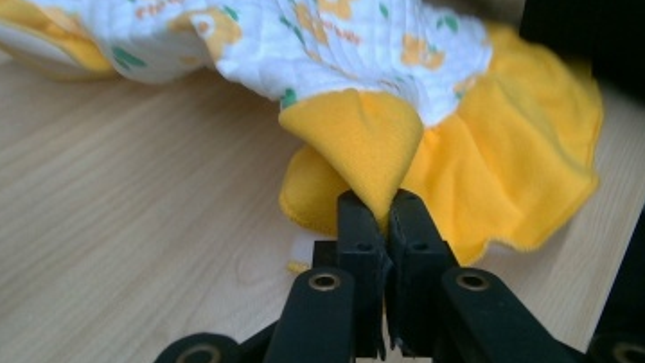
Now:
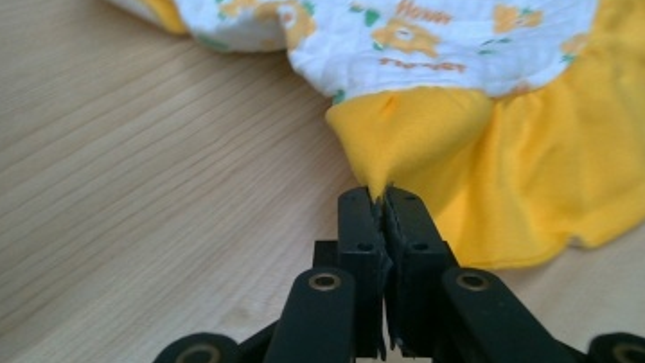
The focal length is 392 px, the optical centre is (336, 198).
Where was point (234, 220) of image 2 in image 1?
[152, 248]
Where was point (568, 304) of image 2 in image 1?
hidden
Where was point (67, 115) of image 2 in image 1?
out of view
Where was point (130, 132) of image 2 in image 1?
[46, 174]
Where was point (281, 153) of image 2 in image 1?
[197, 180]
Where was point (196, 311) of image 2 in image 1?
[115, 340]
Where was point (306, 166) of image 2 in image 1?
[222, 190]
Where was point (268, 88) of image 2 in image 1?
[184, 120]
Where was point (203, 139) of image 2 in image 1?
[121, 174]
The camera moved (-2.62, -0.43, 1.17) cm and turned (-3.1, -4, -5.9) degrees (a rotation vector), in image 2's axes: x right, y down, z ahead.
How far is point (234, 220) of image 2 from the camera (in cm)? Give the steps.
Same point in image 1: (152, 248)
Lens distortion: small
With the camera's turn undone = (152, 248) rotated by (3.1, 4, 5.9) degrees = (182, 208)
Shift in x = 182 - 234 = -52 px
Pixels from centre = 182 - 336 = -154 px
Depth = (focal length × move right - pixels from centre × move ahead) / shift = (392 × (-2.62) - (-154) × 1.17) / (-52) = (-1027.04 - (-180.18)) / (-52) = -846.86 / (-52) = 16.3 cm
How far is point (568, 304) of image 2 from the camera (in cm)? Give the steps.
Same point in image 1: hidden, so can't triangulate
Estimated depth ≈ 15.5 cm
